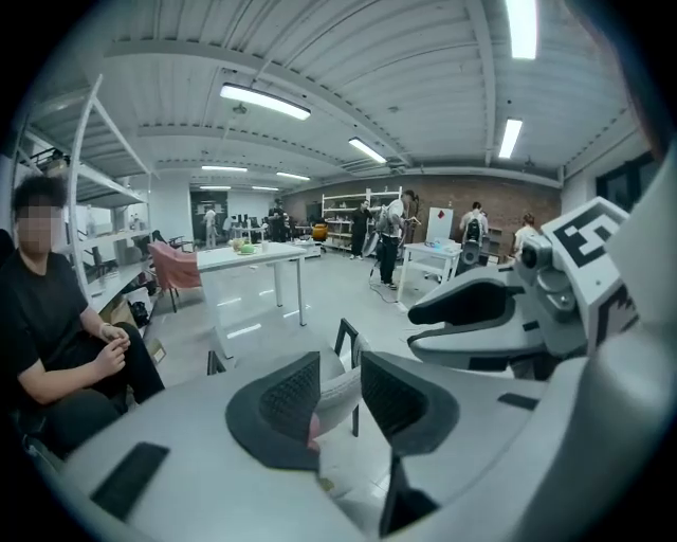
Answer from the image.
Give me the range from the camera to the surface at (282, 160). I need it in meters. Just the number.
4.04
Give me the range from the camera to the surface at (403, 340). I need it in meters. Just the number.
1.36
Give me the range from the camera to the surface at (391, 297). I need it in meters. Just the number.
2.22
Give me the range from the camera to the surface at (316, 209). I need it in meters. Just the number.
5.65
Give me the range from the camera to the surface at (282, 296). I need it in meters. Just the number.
2.12
